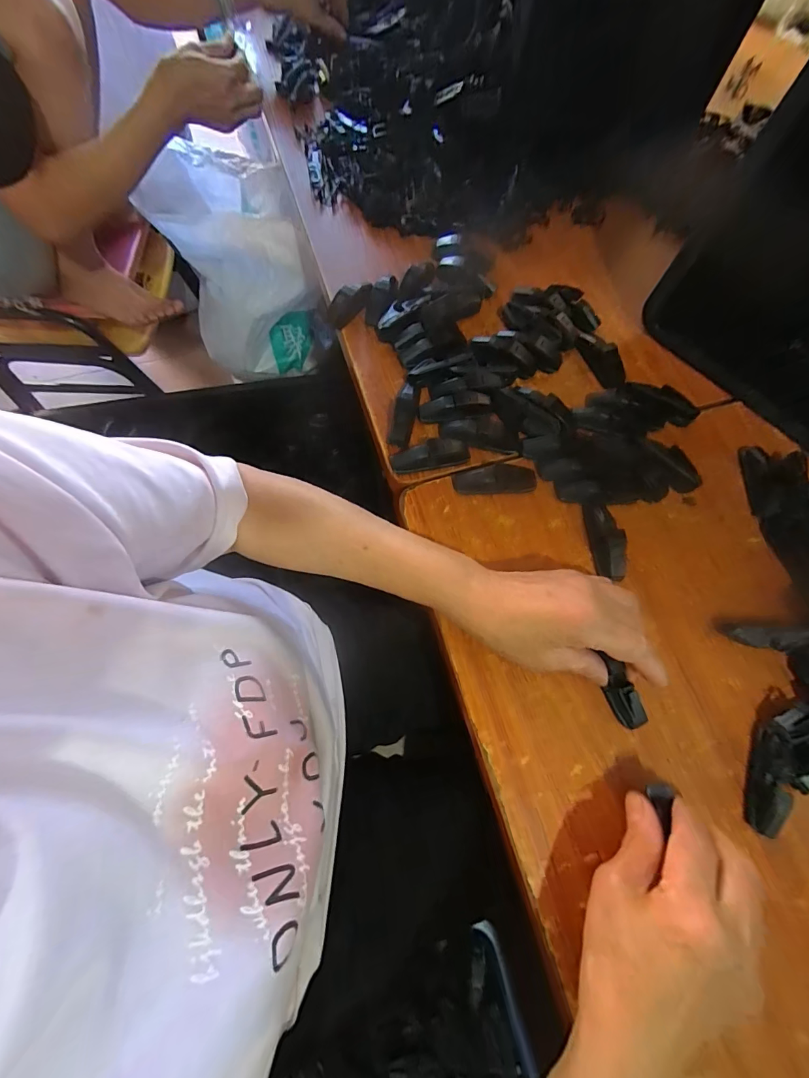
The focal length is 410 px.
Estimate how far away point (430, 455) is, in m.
0.364
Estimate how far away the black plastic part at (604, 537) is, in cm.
35.5
